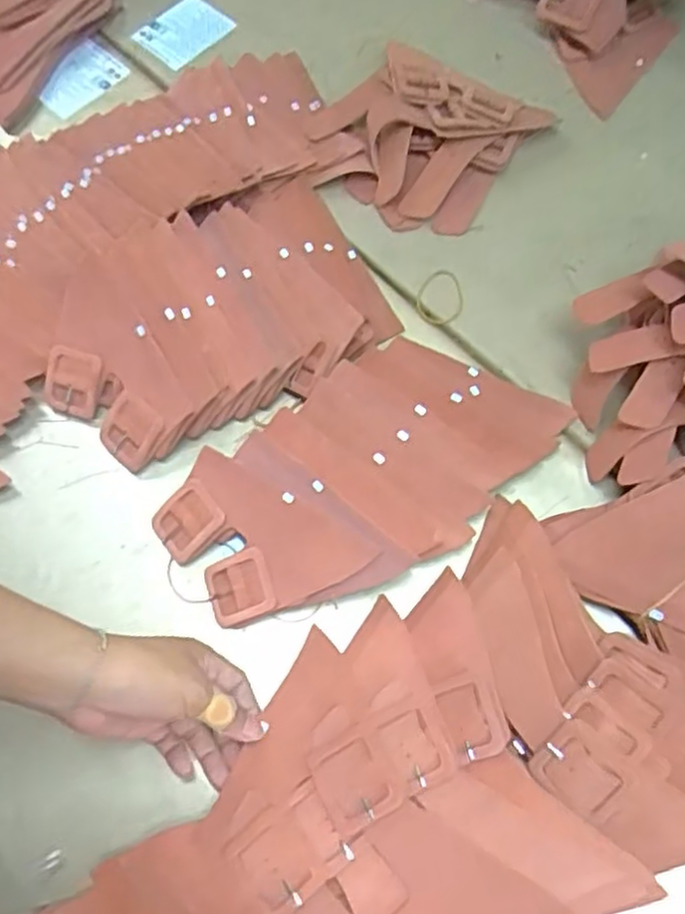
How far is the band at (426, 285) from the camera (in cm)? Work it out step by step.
Opposite edges: (439, 269), (439, 327)
Real size: about 4.9 cm
Apparent size = 327 - 269 = 58 px
Focal length: about 720 px
Depth = focal length * real size / apparent size = 720 * 4.9 / 58 = 60.8 cm
